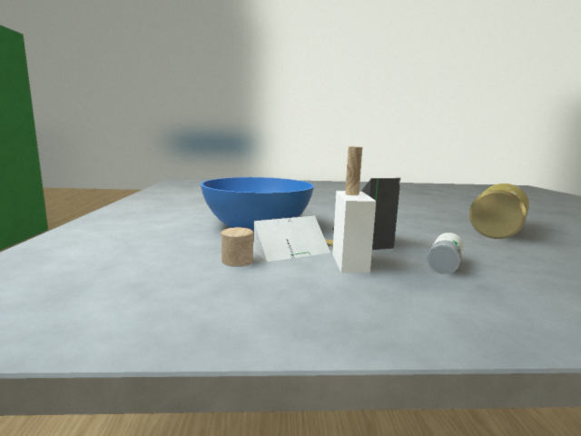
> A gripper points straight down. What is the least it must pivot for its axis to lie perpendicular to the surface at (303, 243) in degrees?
~42 degrees.
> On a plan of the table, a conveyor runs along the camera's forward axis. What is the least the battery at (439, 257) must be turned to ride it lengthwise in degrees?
~29 degrees.
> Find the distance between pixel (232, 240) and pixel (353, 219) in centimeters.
~13.1 cm.
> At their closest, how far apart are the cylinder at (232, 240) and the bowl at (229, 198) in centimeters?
~5.9 cm.
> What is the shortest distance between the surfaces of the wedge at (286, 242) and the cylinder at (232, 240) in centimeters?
~1.3 cm.
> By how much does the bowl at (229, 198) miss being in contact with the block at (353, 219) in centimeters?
~7.4 cm.
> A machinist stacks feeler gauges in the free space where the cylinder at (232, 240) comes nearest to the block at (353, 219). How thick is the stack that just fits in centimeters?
~9.7 cm.
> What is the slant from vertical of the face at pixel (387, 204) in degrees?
~0 degrees.
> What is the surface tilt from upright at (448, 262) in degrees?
~0 degrees.
